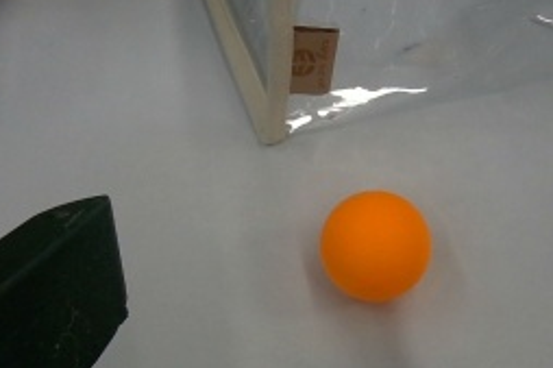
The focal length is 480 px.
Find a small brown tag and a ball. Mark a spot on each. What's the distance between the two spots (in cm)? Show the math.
Small brown tag: pixel (314, 59), depth ≈ 18.6 cm
Ball: pixel (375, 247), depth ≈ 16.1 cm
Difference in the image plane ≈ 7.5 cm
Depth difference = 18.6 - 16.1 = 2.5 cm
Total distance = √(difference in the image plane² + depth difference²) = √(7.5² + 2.5²) = 7.9 cm
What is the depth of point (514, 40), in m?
0.254
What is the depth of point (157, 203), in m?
0.205
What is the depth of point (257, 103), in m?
0.221
